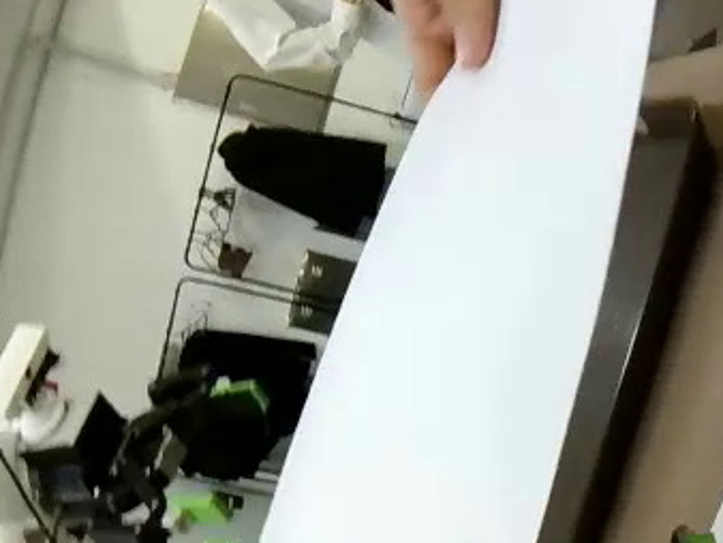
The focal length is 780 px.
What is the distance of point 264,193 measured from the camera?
13.405 ft

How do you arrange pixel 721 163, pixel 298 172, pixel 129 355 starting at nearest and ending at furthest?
pixel 721 163
pixel 298 172
pixel 129 355

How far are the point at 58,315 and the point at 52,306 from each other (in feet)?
0.211

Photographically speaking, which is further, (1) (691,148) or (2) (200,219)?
(2) (200,219)

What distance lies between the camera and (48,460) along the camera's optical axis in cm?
51.0

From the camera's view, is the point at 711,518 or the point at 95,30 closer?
the point at 711,518

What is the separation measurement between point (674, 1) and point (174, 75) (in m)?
2.820

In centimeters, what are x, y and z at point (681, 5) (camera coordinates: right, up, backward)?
(108.6, 94.6, -242.9)

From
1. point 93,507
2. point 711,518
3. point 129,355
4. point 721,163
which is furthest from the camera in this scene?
point 129,355

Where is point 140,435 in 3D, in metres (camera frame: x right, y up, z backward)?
(-0.160, -0.114, -0.531)

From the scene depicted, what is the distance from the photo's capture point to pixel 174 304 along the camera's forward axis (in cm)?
443.3

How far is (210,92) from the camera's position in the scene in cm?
428.8

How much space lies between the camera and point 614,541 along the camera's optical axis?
17.50 inches

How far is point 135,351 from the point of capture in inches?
175.75

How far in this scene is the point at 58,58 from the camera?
4.227 meters

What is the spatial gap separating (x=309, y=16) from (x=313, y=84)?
2367mm

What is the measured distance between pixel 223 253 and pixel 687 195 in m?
4.075

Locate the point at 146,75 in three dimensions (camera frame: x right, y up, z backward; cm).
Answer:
(-125.2, 112.7, -427.4)

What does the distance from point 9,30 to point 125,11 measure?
2.506 feet

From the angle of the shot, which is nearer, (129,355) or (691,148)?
(691,148)

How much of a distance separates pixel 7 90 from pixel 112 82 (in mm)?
633

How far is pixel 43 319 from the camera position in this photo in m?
4.407

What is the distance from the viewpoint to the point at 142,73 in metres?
4.270
